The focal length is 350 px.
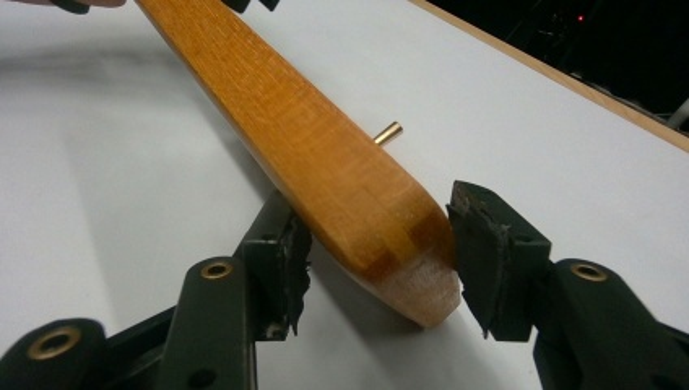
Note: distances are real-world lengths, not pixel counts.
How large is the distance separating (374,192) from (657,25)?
1815 millimetres

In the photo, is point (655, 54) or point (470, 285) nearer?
point (470, 285)

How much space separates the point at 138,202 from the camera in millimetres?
188

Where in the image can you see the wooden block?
(317, 153)

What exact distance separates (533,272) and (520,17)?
1.713m

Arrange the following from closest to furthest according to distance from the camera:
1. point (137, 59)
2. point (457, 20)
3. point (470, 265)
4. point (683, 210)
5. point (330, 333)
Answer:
point (470, 265), point (330, 333), point (683, 210), point (137, 59), point (457, 20)

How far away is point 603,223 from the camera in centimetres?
23.0

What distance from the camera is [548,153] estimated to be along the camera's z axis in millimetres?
279

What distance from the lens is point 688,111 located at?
1.327 metres

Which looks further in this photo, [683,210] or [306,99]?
[683,210]

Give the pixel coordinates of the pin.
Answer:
(389, 132)

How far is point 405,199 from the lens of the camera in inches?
3.28

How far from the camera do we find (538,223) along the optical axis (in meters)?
0.220

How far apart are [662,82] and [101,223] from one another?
190.0 centimetres

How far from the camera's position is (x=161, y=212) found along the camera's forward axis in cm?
18.6

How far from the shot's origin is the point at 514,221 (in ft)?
0.248

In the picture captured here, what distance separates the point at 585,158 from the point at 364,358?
24.9cm

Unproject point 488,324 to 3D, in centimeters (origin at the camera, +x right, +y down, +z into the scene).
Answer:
(3.2, 2.8, 7.7)

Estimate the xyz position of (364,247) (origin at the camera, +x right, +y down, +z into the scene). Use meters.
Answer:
(0.005, 0.012, 0.078)
